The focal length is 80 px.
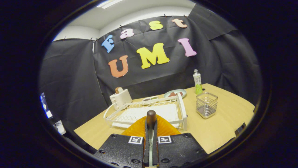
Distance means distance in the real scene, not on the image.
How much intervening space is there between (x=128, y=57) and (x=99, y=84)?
0.652 metres

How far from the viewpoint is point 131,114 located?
466 millimetres

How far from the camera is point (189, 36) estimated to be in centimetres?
68.8

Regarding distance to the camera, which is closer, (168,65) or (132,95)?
(168,65)

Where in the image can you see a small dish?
[150,99]

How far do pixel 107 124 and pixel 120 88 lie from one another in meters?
0.412

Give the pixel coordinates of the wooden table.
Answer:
[223,130]

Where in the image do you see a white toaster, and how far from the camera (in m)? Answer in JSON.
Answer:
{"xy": [120, 98], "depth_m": 0.592}

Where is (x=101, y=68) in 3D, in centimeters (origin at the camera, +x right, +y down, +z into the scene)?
(-75.2, -29.9, 93.1)

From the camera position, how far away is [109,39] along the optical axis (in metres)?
0.841

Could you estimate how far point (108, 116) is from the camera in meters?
0.349

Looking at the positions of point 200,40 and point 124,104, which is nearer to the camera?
point 124,104

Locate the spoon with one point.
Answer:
(151,116)

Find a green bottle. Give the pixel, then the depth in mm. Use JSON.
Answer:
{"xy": [198, 82], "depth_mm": 489}

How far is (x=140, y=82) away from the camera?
0.894 meters

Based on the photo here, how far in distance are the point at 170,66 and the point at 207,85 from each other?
0.504 m

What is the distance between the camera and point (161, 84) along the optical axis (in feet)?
2.822

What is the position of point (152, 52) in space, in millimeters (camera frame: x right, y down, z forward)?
(12, -467, 816)

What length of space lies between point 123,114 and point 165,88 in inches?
22.45

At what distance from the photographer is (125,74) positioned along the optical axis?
0.905 meters

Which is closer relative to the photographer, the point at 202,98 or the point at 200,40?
the point at 202,98

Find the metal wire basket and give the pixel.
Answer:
(207, 105)

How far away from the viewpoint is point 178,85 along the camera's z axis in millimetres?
836
